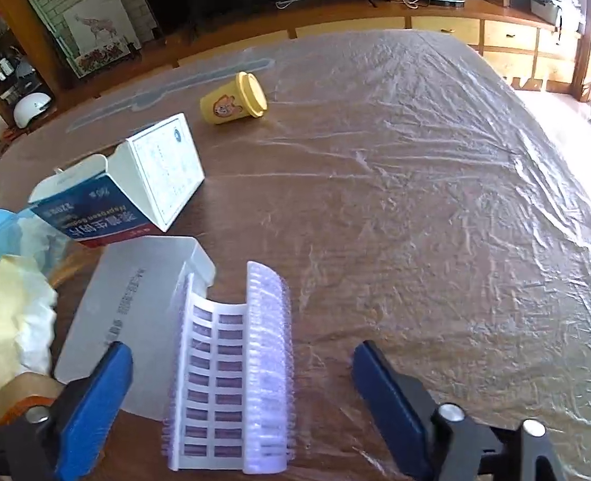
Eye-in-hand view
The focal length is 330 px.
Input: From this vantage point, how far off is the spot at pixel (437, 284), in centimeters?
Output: 13.4 cm.
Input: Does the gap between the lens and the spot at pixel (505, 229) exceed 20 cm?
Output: No
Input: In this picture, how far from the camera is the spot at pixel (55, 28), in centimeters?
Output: Close to 131.0 cm.
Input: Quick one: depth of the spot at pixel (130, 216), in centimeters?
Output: Looks like 12.2 cm.
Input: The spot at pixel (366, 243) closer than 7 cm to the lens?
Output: No
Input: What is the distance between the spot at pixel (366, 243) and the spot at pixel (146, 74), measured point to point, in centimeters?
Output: ~164.0 cm
